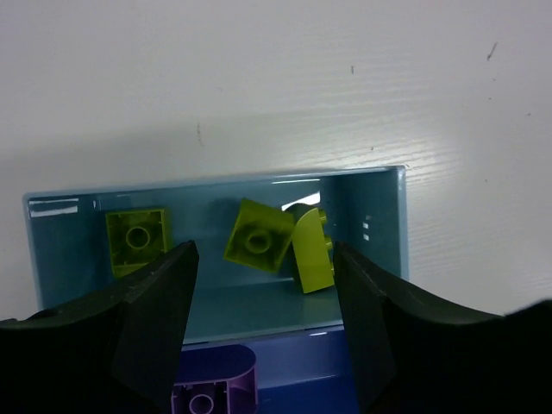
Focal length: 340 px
(1) How should the gripper move sideways to line up with the purple lego seen at <216, 383>: to the left or to the right?
A: right B: left
Solution: B
(2) On the screen, to get to the green brick seen at <260, 241>, which vertical direction does the purple lego seen at <216, 383> need to take?
A: down B: up
Solution: B
